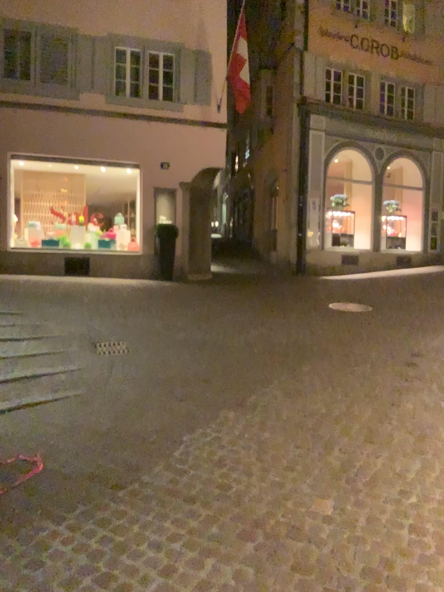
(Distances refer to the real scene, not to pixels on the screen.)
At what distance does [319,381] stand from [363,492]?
1915 mm

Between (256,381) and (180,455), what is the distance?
158cm

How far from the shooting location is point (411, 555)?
2.32m

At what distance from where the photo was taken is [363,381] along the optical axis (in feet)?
15.4

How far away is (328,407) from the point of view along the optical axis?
4.14m

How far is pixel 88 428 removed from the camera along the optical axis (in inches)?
146

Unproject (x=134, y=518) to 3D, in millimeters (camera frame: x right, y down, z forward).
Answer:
(-461, 1212, 2635)

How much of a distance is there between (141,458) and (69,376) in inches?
68.7

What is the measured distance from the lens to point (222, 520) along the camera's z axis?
262 centimetres

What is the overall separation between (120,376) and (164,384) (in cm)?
46

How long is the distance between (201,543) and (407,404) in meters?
2.39

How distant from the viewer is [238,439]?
357 centimetres

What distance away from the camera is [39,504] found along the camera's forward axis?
276 centimetres

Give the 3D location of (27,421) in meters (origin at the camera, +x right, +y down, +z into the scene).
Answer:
(-1.47, 1.00, 3.79)

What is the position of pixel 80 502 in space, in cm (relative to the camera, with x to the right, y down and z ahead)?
(-78, 119, 278)

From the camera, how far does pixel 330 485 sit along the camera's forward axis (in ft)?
9.61

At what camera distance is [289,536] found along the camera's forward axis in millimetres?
2473
